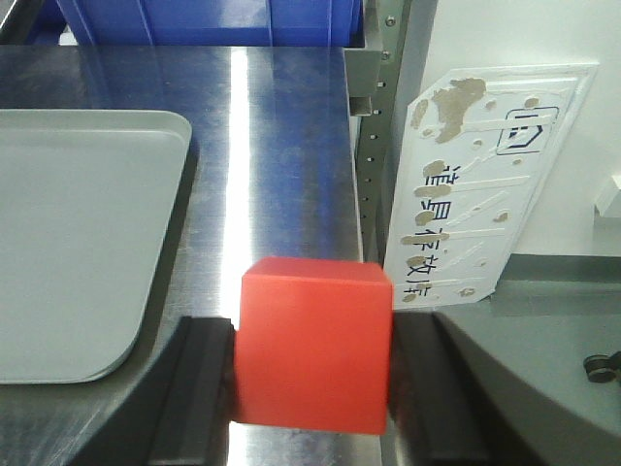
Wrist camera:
1. In three-dimensional space, how far apart are the white stained placard at (486, 131) and the red block at (313, 337)? Report lengths in centimetres. Number only.
83.7
2. width of the red block? Report lengths in centimetres. Number only.
3.3
3. Tell me which of the white stained placard at (486, 131) and the red block sits nearer to the lens.
red block
